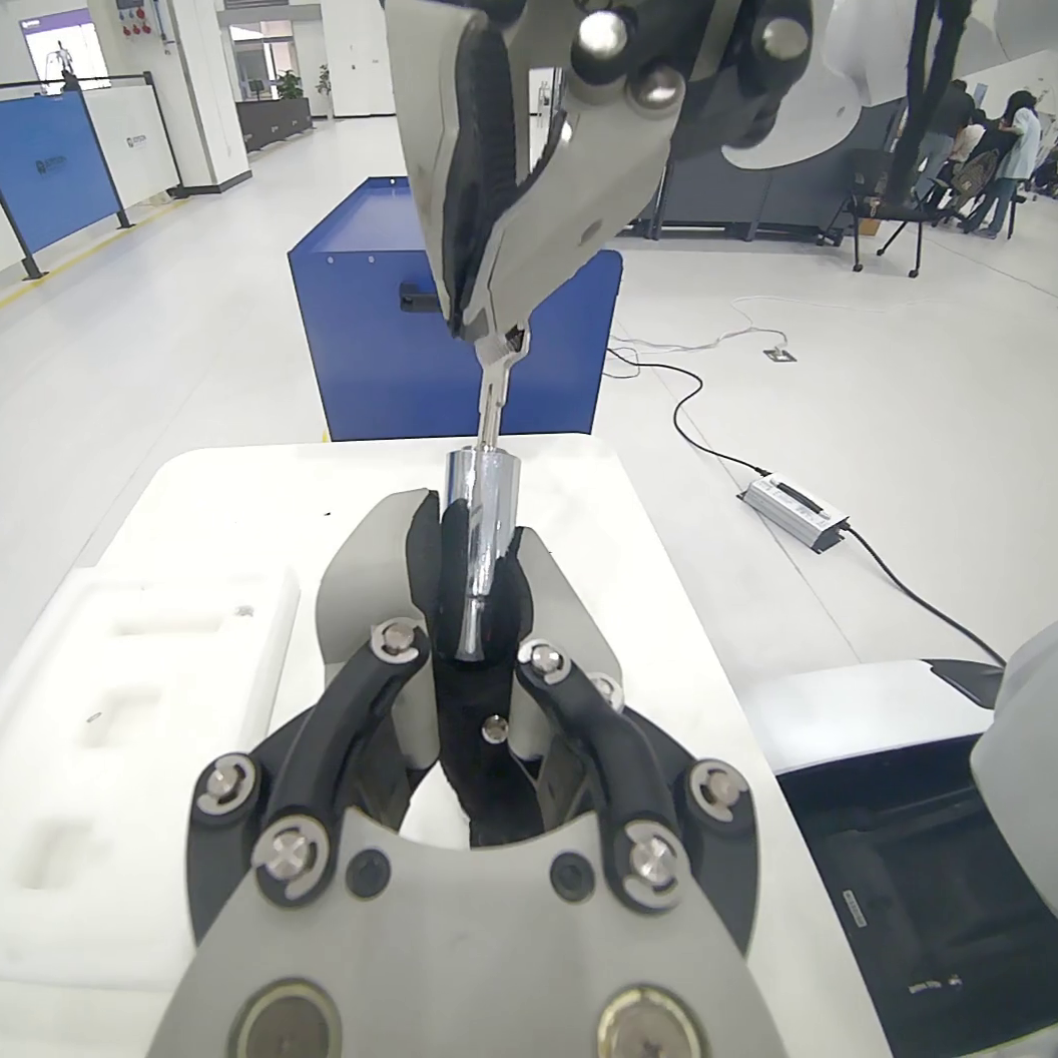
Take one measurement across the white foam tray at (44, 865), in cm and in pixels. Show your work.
Actual size: about 28.4 cm
Opposite edges: (19, 980), (151, 582)
Size in pixels = sqrt((151 - 19)^2 + (980 - 582)^2) = 419 px
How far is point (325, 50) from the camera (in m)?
5.527
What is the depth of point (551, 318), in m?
0.612
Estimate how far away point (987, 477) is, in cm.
161.2
